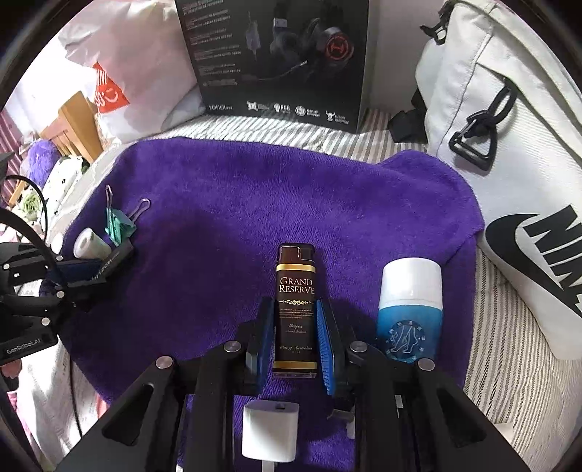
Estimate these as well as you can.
1. Give me the depth of pixel (478, 322).
The depth is 0.116 m.
2. How far away does pixel (457, 282) sit from the point where this was shot?
I'd estimate 0.105 m.
3. is pixel (147, 165) further away than 0.3 m from cam
nope
4. How much further from the lens than pixel (206, 196) is pixel (285, 93)?
Around 0.027 m deeper.
5. What's the depth to pixel (174, 161)?
Pixel (174, 161) sits about 0.182 m away.
6. Range to pixel (289, 315)?
Looks like 0.116 m.
7. dist pixel (457, 282) to pixel (478, 322)?
~0.054 m
